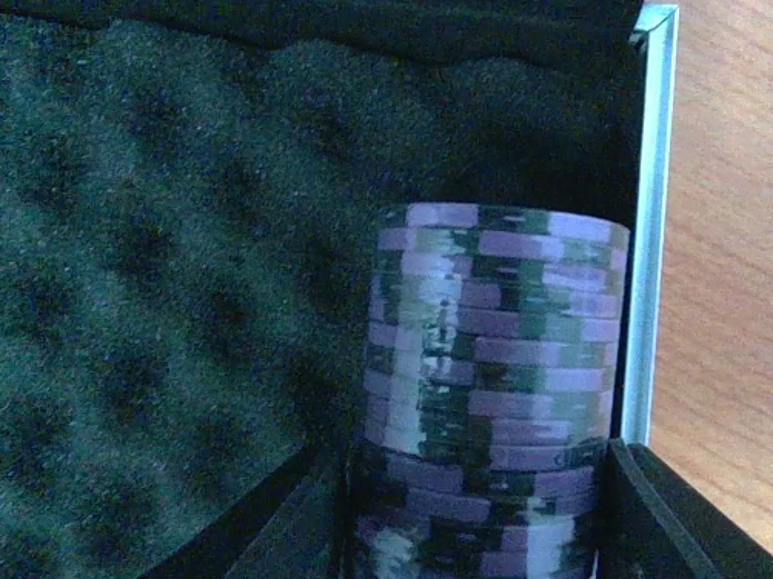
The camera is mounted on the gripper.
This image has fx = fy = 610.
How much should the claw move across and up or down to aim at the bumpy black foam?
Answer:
Adjust 5.5 cm left and 3.5 cm up.
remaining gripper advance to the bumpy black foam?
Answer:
3.5 cm from the fingertips.
